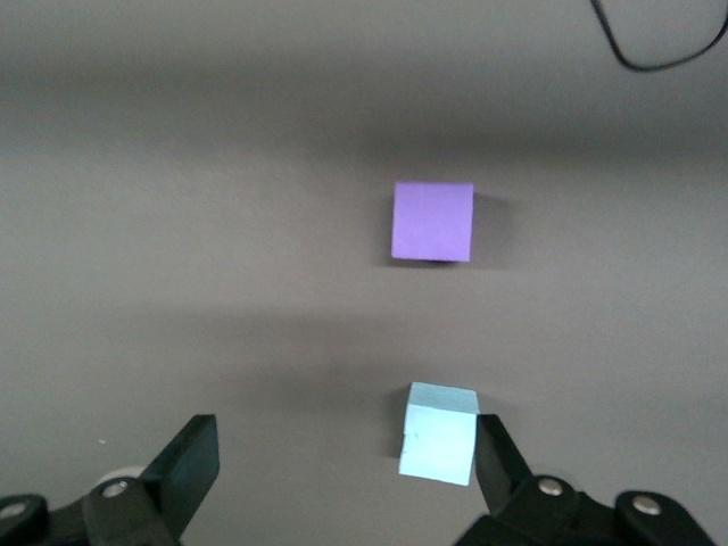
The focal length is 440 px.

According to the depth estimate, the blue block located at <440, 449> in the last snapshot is 358 mm from the camera.
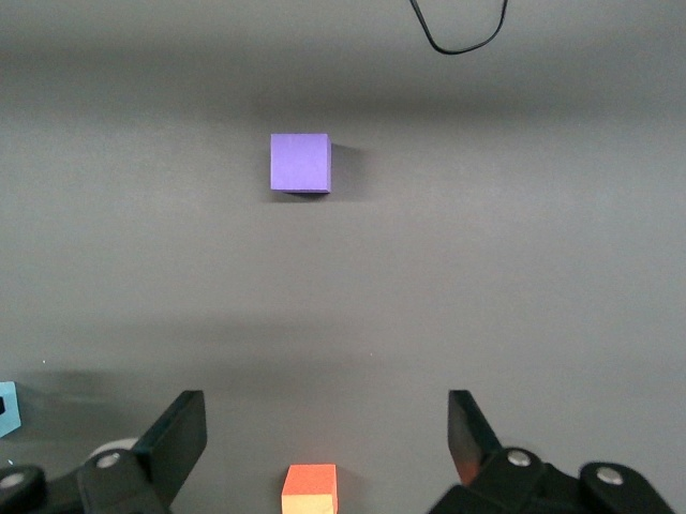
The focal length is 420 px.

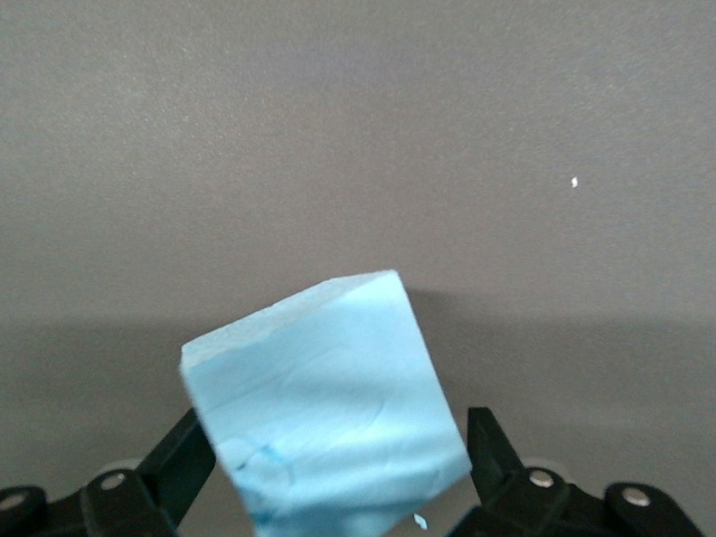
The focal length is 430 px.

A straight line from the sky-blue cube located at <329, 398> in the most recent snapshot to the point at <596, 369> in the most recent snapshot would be 116 mm long.
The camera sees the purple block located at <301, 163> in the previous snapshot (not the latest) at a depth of 439 mm.
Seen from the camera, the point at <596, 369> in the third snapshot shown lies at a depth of 169 mm.
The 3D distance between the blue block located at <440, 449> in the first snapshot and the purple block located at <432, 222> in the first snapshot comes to 185 mm.
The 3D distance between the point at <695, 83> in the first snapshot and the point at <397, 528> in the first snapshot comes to 479 mm.
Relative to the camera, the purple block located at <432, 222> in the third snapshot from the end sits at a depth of 341 mm.
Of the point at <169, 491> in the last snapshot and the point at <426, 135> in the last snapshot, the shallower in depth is the point at <169, 491> in the last snapshot.
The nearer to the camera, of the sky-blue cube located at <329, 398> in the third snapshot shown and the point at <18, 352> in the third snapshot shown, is the sky-blue cube located at <329, 398> in the third snapshot shown.
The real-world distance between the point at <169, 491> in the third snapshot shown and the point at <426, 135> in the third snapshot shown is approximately 142 mm.
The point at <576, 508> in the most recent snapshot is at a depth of 99 mm.
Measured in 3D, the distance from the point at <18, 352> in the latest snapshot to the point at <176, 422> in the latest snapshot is 70 mm.
